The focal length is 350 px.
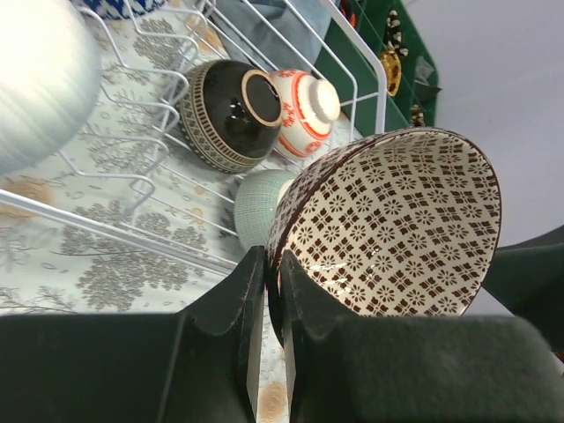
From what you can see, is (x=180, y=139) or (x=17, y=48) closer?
(x=17, y=48)

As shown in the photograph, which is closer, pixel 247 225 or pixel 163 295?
pixel 163 295

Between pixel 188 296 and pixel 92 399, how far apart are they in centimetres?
30.8

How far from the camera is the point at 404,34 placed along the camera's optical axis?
63.7 centimetres

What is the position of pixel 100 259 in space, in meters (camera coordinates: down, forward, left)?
(0.036, 0.274, 0.139)

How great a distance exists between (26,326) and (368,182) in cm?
15.6

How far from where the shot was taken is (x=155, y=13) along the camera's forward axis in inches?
13.48

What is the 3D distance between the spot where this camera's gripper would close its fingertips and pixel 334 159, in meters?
0.050

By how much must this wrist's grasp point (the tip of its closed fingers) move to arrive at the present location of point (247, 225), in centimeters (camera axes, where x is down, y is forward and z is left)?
(-0.8, 18.4, 2.5)

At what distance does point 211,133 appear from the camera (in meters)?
0.300

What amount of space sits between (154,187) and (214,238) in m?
0.083

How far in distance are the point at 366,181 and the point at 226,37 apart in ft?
1.003

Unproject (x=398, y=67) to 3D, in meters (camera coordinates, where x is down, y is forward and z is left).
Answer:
(-0.246, 0.573, -0.207)

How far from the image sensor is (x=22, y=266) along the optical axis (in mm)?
237

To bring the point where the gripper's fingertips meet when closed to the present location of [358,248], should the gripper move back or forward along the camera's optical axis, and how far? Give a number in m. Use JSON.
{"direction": "forward", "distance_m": 0.037}

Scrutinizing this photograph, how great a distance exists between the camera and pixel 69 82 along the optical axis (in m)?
0.168

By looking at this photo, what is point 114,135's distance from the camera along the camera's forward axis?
0.960ft

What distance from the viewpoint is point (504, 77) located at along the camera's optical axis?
644 millimetres

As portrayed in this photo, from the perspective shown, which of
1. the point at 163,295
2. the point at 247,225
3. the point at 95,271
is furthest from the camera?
the point at 247,225

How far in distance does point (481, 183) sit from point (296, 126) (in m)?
0.259

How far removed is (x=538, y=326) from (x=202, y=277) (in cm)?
27.6

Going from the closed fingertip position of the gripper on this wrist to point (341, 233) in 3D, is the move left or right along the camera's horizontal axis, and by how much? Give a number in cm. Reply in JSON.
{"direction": "right", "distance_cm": 3.6}

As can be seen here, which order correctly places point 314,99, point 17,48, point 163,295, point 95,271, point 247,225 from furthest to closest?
point 314,99
point 247,225
point 163,295
point 95,271
point 17,48

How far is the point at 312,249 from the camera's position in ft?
0.580

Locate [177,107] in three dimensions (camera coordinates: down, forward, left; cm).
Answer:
(-9.6, 30.8, 8.7)

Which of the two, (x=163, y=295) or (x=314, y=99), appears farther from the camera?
(x=314, y=99)

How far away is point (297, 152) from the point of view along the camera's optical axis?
41.3 centimetres
